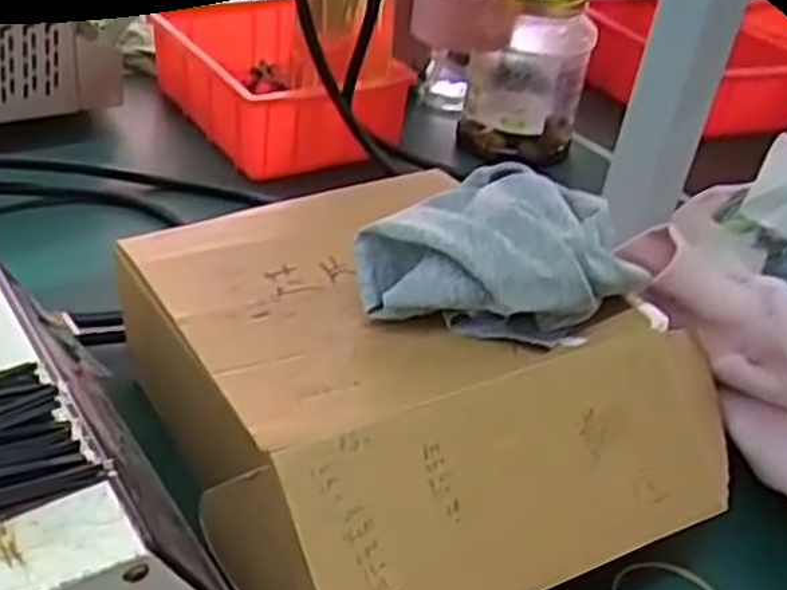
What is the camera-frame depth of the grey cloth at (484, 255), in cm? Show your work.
Opposite edges: (356, 277), (651, 277)
Real size across the view: about 12.1 cm
Size in the image = 651 - 356 = 295 px
Focal length: about 910 px
Distance = focal length * real size / size in the image = 910 * 12.1 / 295 = 37.3 cm
